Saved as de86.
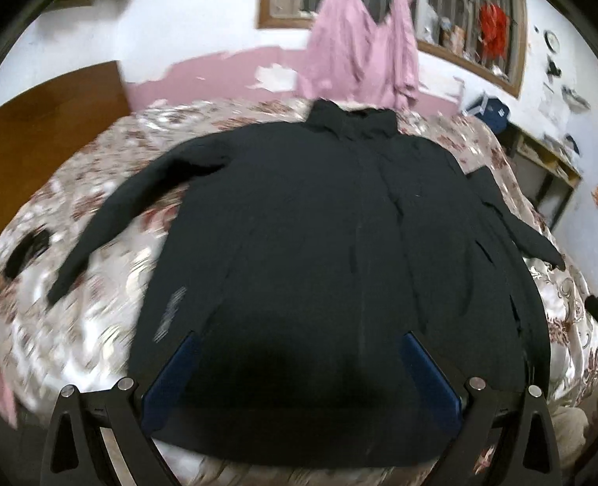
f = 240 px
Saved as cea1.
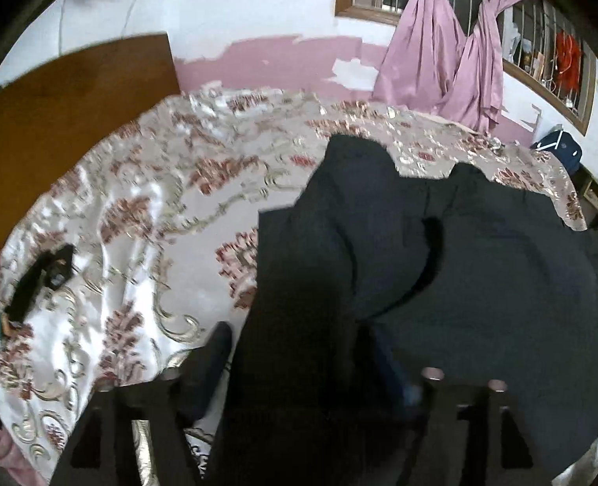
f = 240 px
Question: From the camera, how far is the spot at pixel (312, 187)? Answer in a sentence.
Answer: The spot at pixel (312, 187) is at a depth of 0.158m.

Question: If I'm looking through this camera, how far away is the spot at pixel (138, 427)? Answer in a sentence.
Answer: The scene depth at the spot at pixel (138, 427) is 0.122m.

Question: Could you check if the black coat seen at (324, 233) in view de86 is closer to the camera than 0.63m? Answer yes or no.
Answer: yes

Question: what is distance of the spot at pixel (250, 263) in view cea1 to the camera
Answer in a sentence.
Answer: The distance between the camera and the spot at pixel (250, 263) in view cea1 comes out to 0.220m.

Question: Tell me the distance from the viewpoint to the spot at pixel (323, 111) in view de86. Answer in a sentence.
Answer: The image puts the spot at pixel (323, 111) in view de86 at a depth of 0.531m.

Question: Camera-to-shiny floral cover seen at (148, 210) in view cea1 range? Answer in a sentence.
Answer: Seen from the camera, the shiny floral cover seen at (148, 210) in view cea1 lies at a depth of 0.409m.

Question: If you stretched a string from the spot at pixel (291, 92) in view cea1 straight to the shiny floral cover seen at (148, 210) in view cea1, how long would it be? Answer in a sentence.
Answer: A string stretched from the spot at pixel (291, 92) in view cea1 to the shiny floral cover seen at (148, 210) in view cea1 would measure 0.762m.

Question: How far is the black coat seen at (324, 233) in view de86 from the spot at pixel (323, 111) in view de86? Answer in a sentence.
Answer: Measured in 3D, the distance from the black coat seen at (324, 233) in view de86 to the spot at pixel (323, 111) in view de86 is 0.402m.

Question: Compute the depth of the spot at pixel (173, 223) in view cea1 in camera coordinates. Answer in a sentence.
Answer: Relative to the camera, the spot at pixel (173, 223) in view cea1 sits at a depth of 0.302m.

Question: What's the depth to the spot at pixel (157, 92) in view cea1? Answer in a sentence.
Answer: The z-distance from the camera to the spot at pixel (157, 92) in view cea1 is 0.867m.

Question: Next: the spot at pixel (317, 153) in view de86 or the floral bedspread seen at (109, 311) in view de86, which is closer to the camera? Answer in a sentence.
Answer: Of the spot at pixel (317, 153) in view de86 and the floral bedspread seen at (109, 311) in view de86, nearest the camera position is the floral bedspread seen at (109, 311) in view de86.

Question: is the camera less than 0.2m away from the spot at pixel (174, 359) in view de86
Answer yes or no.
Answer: yes

